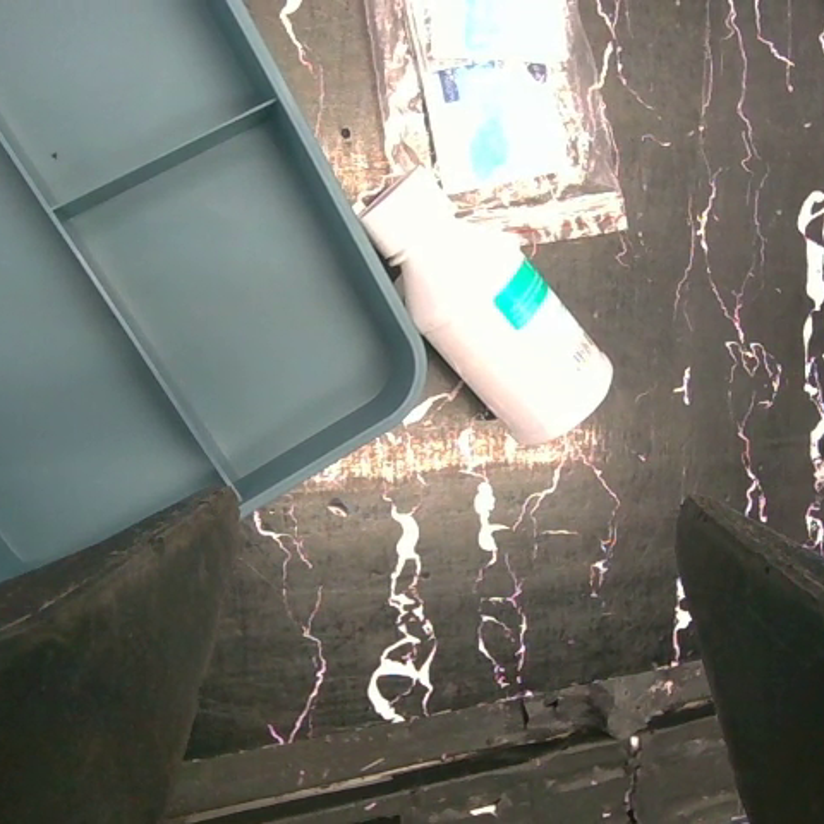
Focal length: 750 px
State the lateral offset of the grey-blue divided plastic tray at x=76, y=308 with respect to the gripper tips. left by 5 inches
